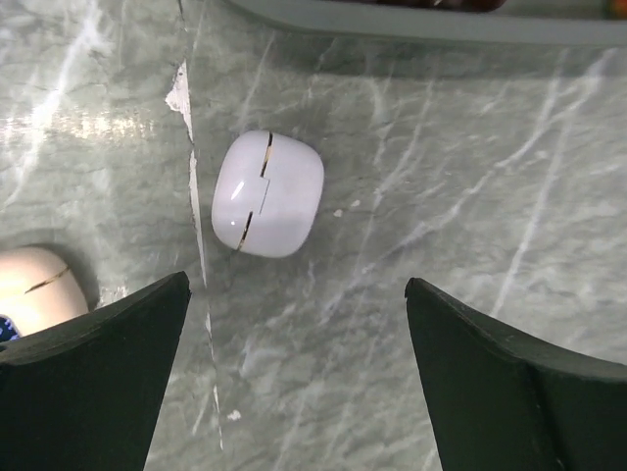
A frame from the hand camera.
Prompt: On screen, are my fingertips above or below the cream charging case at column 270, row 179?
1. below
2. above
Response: 1. below

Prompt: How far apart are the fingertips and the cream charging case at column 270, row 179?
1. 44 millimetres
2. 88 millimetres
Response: 1. 44 millimetres

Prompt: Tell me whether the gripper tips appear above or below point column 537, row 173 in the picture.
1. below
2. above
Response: 1. below

